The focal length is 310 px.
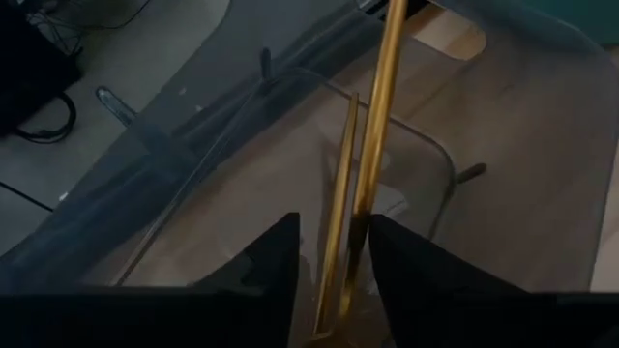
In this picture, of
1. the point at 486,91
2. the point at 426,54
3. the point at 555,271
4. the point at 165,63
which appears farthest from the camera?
the point at 165,63

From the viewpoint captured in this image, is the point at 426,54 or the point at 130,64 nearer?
the point at 426,54

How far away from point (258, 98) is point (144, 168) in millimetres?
84

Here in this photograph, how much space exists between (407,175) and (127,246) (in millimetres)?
173

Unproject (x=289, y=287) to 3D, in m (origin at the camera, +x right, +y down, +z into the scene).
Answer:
(-0.006, 0.029, 0.082)

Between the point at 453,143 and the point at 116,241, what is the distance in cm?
21.0

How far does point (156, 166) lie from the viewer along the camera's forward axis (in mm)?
194

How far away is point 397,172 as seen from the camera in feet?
0.585

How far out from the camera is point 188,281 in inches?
6.81

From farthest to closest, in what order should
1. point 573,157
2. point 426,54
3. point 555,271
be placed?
point 426,54, point 573,157, point 555,271

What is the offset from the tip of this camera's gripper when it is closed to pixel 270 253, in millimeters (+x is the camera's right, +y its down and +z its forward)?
(-20, -1, -36)

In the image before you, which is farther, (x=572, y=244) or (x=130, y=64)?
(x=130, y=64)

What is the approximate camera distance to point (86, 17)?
204.0cm

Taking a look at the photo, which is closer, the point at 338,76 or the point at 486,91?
the point at 486,91

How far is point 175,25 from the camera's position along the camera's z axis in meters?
1.770

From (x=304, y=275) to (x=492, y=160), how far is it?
4.68 inches

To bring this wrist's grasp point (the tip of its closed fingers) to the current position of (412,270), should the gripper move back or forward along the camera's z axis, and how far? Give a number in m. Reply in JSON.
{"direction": "back", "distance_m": 0.037}

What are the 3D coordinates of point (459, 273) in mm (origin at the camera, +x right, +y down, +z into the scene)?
(31, 20, 65)

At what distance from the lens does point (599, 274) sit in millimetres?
135

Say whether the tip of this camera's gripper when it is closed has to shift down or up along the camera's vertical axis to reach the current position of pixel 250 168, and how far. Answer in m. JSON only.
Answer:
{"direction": "up", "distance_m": 0.025}

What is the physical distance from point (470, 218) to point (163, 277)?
169 mm

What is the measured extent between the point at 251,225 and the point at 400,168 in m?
0.091

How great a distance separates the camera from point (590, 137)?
0.164m

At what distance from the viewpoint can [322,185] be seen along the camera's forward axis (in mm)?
184

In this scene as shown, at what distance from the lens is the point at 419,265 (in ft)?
0.228

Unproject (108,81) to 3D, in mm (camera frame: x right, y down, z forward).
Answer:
(-1071, -506, 1641)

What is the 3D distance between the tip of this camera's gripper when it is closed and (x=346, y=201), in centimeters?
6.6
